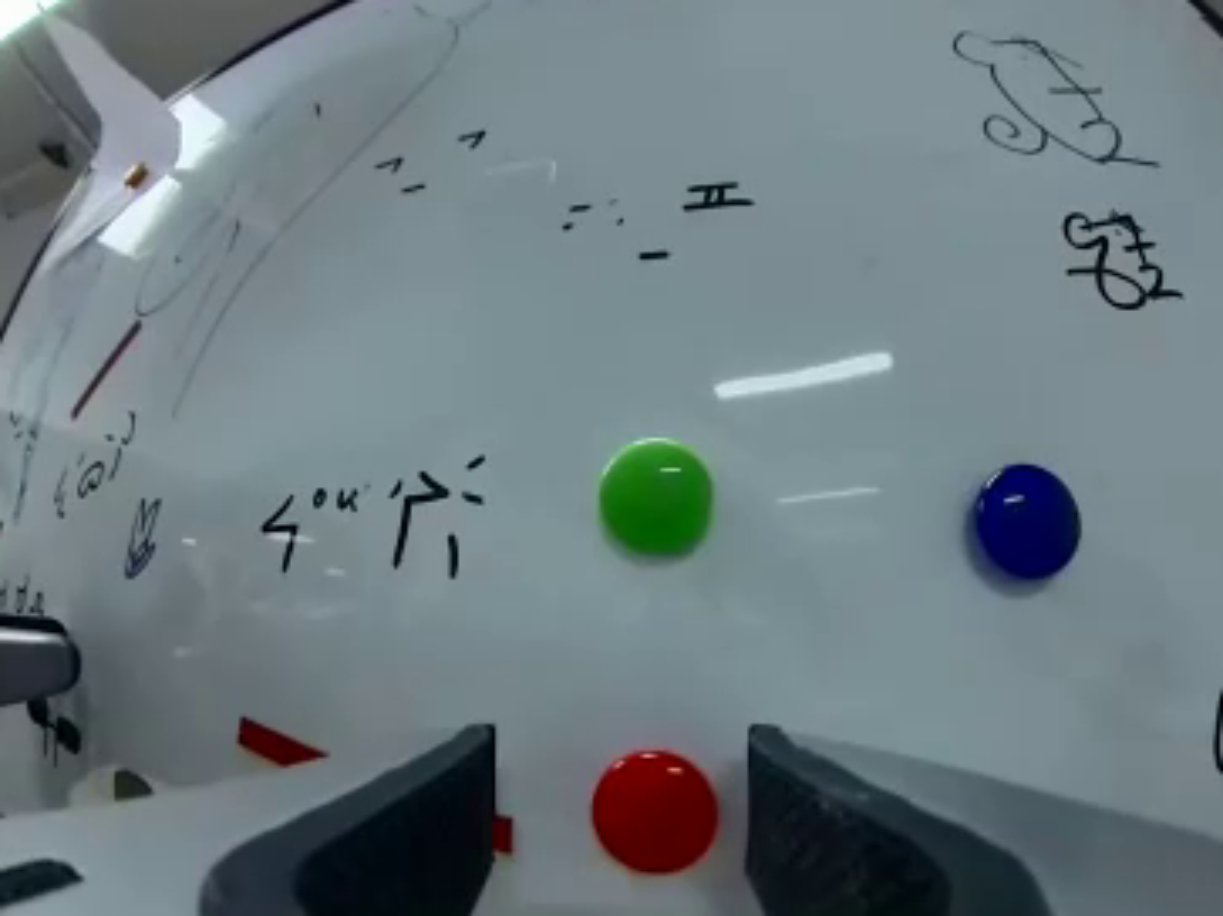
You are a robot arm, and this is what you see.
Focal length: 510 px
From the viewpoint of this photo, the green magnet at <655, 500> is 0.128 meters away.
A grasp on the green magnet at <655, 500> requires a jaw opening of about 0.028 meters.
